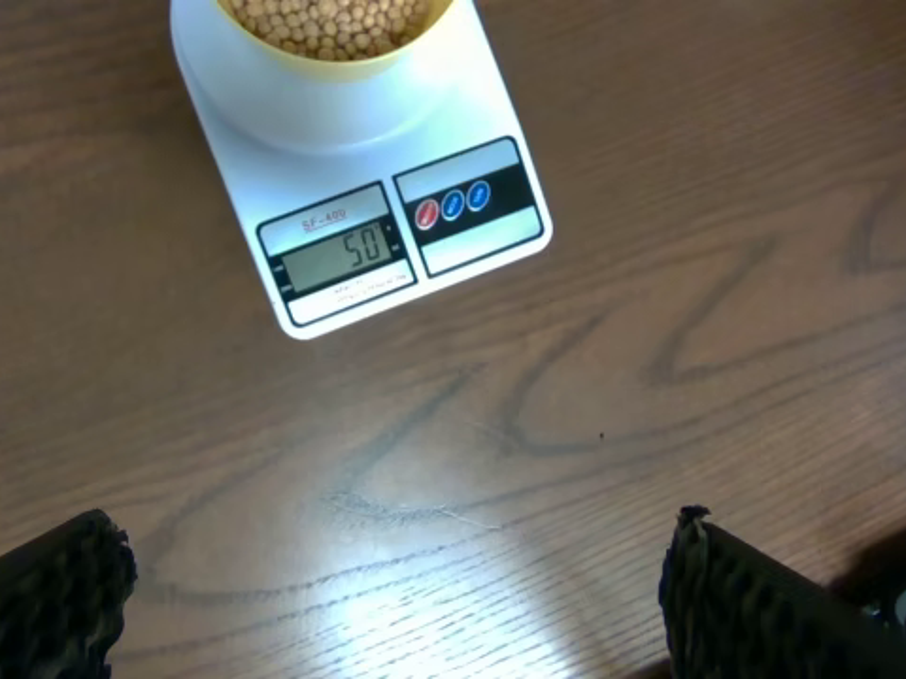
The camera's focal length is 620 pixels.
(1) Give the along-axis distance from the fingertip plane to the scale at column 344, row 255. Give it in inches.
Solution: 8.9
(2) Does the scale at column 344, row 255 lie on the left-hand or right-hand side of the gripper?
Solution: left
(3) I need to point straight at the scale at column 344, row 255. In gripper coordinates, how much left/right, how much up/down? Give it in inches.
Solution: 1.1 to the left, 1.0 down
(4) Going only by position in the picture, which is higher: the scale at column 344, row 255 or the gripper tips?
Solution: the scale at column 344, row 255
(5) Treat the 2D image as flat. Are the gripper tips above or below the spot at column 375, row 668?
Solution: above
